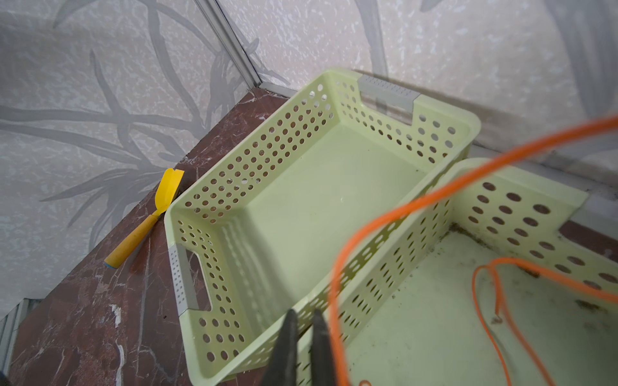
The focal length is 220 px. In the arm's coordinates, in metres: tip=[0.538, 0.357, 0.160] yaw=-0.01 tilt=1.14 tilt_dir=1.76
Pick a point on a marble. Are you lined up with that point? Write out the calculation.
Marble: pixel (99, 334)
Spot straight below the gripper: (359, 343)
Error right in the image ~ -0.409 m
Error up in the image ~ 0.025 m
Image right, in the arm's axes = (cos(yaw), sin(yaw)) = (cos(-0.01), sin(-0.01)) = (1.000, -0.010)
Image up, in the arm's axes = (-sin(yaw), cos(yaw)) = (0.010, 1.000)
Move = error right * image right + error up * image up = -0.409 * (1.000, -0.010) + 0.025 * (0.010, 1.000) = (-0.409, 0.029) m
Goal = tip + move = (0.538, 0.357) + (-0.409, 0.029) = (0.129, 0.386) m
Length of the move = sqrt((-0.409)**2 + 0.029**2) = 0.410 m
Lined up (within 0.02 m)? 0.410 >= 0.02, so no
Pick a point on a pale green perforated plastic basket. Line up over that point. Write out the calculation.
Pale green perforated plastic basket: pixel (331, 162)
Spot straight below the gripper: (359, 343)
Error right in the image ~ -0.004 m
Error up in the image ~ 0.208 m
Image right, in the arm's axes = (cos(yaw), sin(yaw)) = (cos(-0.01), sin(-0.01)) = (1.000, -0.010)
Image up, in the arm's axes = (-sin(yaw), cos(yaw)) = (0.010, 1.000)
Move = error right * image right + error up * image up = -0.004 * (1.000, -0.010) + 0.208 * (0.010, 1.000) = (-0.002, 0.208) m
Goal = tip + move = (0.538, 0.357) + (-0.002, 0.208) = (0.536, 0.565) m
Length of the move = sqrt((-0.002)**2 + 0.208**2) = 0.208 m
Lined up before moving (within 0.02 m)? 0.208 >= 0.02, so no
